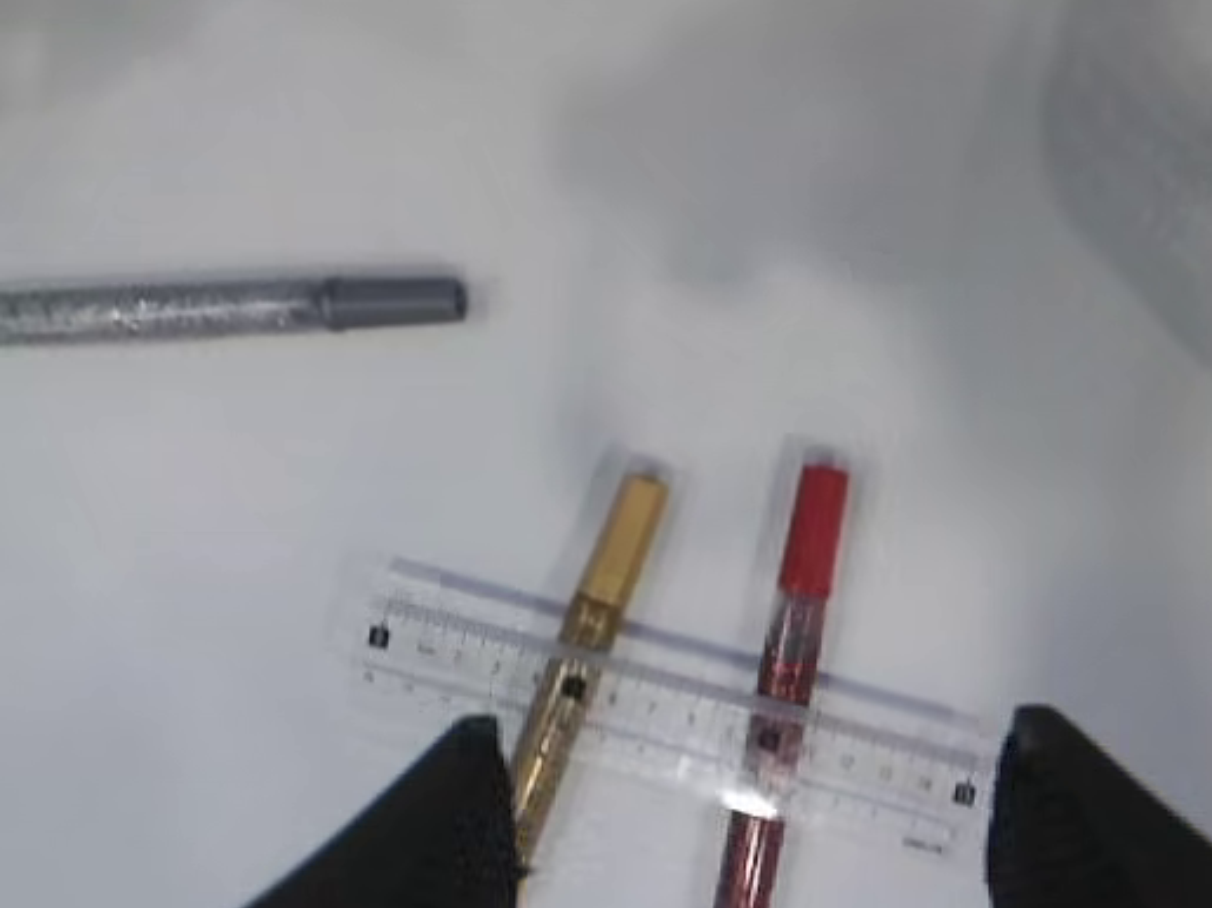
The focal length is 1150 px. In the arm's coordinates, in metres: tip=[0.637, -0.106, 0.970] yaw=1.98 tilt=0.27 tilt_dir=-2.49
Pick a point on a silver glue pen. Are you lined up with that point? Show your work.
Silver glue pen: at (224, 306)
Going straight down, the gripper lands at: (778, 488)
Gap right in the picture ≈ -0.139 m
Gap up in the picture ≈ 0.045 m
Picture right, in the arm's axes = (cos(yaw), sin(yaw)) = (cos(1.98), sin(1.98)) = (-0.398, 0.917)
Picture up, in the arm's axes = (-sin(yaw), cos(yaw)) = (-0.917, -0.398)
Move = gap right × picture right + gap up × picture up = -0.139 × (-0.398, 0.917) + 0.045 × (-0.917, -0.398) = (0.014, -0.145) m
New position = tip + move = (0.637, -0.106) + (0.014, -0.145) = (0.651, -0.251) m
Distance to move = √(0.014² + (-0.145)²) = 0.146 m
Lined up (within 0.02 m)? 0.146 ≥ 0.02, so no
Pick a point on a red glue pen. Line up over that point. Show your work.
Red glue pen: at (810, 535)
Going straight down, the gripper lands at: (778, 488)
Gap right in the picture ≈ 0.008 m
Gap up in the picture ≈ -0.010 m
Picture right, in the arm's axes = (cos(yaw), sin(yaw)) = (cos(1.98), sin(1.98)) = (-0.398, 0.917)
Picture up, in the arm's axes = (-sin(yaw), cos(yaw)) = (-0.917, -0.398)
Move = gap right × picture right + gap up × picture up = 0.008 × (-0.398, 0.917) + (-0.010) × (-0.917, -0.398) = (0.006, 0.011) m
New position = tip + move = (0.637, -0.106) + (0.006, 0.011) = (0.643, -0.095) m
Distance to move = √(0.006² + 0.011²) = 0.013 m
Already lined up (within 0.02 m)? 0.013 < 0.02, so yes
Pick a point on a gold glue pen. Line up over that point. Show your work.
Gold glue pen: at (582, 641)
Going straight down, the gripper lands at: (778, 488)
Gap right in the picture ≈ -0.049 m
Gap up in the picture ≈ -0.039 m
Picture right, in the arm's axes = (cos(yaw), sin(yaw)) = (cos(1.98), sin(1.98)) = (-0.398, 0.917)
Picture up, in the arm's axes = (-sin(yaw), cos(yaw)) = (-0.917, -0.398)
Move = gap right × picture right + gap up × picture up = -0.049 × (-0.398, 0.917) + (-0.039) × (-0.917, -0.398) = (0.055, -0.029) m
New position = tip + move = (0.637, -0.106) + (0.055, -0.029) = (0.692, -0.135) m
Distance to move = √(0.055² + (-0.029)²) = 0.062 m
Already lined up (within 0.02 m)? 0.062 ≥ 0.02, so no
